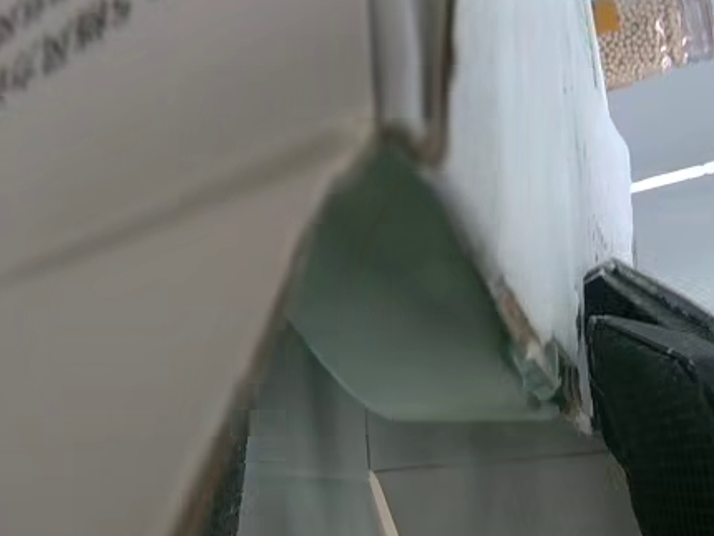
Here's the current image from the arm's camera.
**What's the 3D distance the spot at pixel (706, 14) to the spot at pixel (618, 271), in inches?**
14.5 inches

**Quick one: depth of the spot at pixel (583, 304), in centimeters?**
10.1 centimeters

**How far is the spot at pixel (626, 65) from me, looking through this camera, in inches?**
16.4 inches

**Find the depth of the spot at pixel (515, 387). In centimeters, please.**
8.0 centimeters

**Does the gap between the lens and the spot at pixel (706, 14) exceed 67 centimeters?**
No

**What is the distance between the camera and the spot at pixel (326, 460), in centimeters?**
17.4 centimeters

